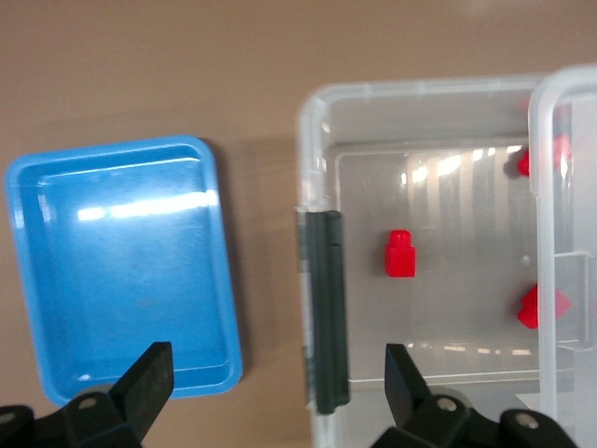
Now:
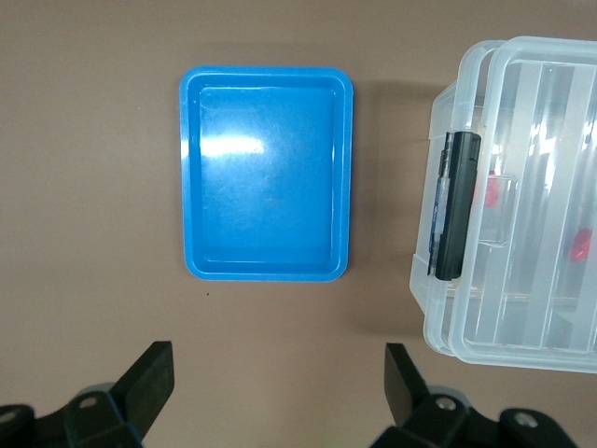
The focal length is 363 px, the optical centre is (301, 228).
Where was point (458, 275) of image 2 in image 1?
[344, 402]
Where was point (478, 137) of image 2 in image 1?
[337, 214]
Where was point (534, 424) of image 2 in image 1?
on the gripper
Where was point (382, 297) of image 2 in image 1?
[300, 398]
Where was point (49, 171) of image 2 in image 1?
out of view
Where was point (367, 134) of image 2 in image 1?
[248, 204]
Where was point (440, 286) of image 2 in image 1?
[323, 418]
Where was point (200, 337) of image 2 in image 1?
out of view
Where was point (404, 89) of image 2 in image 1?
[283, 144]
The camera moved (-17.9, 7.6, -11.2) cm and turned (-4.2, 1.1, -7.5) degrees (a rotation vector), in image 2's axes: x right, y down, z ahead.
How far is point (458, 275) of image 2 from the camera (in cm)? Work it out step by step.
In image 1: (344, 402)
Lens distortion: small
With the camera's turn undone = (344, 402) rotated by (4.2, -1.1, 7.5) degrees = (315, 374)
Disparity in x = 315 - 458 = -143 px
Pixels from centre = 315 - 301 = 14 px
Depth = (focal length · move right - pixels from centre · move ahead) / disparity = (363 · (-17.9) - 14 · (-11.2)) / (-143) = (-6497.7 - (-156.8)) / (-143) = -6340.9 / (-143) = 44.3 cm
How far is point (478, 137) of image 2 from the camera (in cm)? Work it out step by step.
In image 1: (337, 214)
Lens distortion: small
With the camera's turn undone = (337, 214) rotated by (4.2, -1.1, 7.5) degrees = (333, 192)
Disparity in x = 333 - 478 = -145 px
Pixels from centre = 333 - 301 = 32 px
Depth = (focal length · move right - pixels from centre · move ahead) / disparity = (363 · (-17.9) - 32 · (-11.2)) / (-145) = (-6497.7 - (-358.4)) / (-145) = -6139.3 / (-145) = 42.3 cm
